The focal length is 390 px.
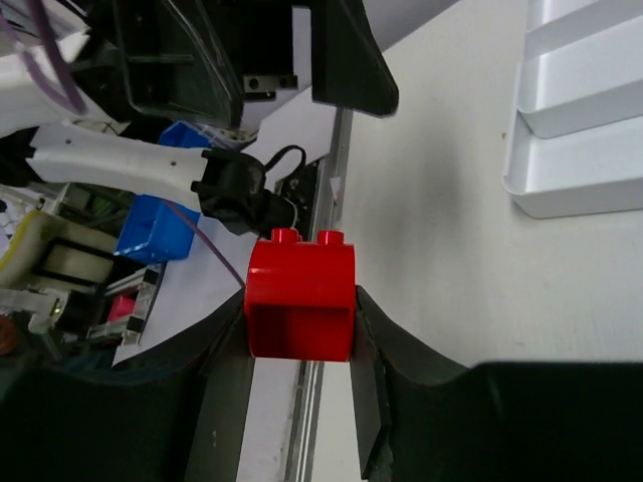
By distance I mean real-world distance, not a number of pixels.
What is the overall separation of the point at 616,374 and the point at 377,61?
178mm

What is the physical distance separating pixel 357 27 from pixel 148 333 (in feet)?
2.547

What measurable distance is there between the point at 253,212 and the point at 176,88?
0.988ft

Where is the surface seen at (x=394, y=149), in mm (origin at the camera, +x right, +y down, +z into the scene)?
(89, -121, 485)

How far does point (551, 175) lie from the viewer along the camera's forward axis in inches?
12.76

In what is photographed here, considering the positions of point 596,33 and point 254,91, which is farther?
point 596,33

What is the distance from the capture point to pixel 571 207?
28.9 centimetres

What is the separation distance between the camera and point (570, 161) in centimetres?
31.8

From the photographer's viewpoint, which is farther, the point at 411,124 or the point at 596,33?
the point at 411,124

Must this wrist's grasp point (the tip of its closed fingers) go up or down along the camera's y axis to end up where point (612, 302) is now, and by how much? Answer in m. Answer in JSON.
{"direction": "down", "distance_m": 0.021}

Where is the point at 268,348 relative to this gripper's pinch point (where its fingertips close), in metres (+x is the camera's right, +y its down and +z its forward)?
(-0.011, 0.016, -0.025)

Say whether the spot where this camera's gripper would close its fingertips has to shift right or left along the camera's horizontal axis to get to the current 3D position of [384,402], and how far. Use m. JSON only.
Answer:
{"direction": "right", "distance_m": 0.017}

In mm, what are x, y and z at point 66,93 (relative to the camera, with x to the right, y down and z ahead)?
(-210, -126, 320)

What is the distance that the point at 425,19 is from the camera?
0.574 meters

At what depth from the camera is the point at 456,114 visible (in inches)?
17.02

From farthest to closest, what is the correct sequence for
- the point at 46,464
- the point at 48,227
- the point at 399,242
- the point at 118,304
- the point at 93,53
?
the point at 48,227
the point at 118,304
the point at 399,242
the point at 93,53
the point at 46,464

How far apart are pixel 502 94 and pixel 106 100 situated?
369mm

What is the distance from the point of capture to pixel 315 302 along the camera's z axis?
0.115 m

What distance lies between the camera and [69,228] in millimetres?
1851

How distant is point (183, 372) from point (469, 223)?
1.122 feet

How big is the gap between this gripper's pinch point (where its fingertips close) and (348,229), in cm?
34.2

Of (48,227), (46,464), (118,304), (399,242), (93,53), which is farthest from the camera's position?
(48,227)

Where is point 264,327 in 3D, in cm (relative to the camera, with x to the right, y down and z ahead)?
(-1.8, 2.5, 12.2)

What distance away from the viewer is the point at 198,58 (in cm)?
15.4

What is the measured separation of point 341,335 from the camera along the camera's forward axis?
121 mm

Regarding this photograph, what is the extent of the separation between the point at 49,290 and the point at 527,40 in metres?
1.144
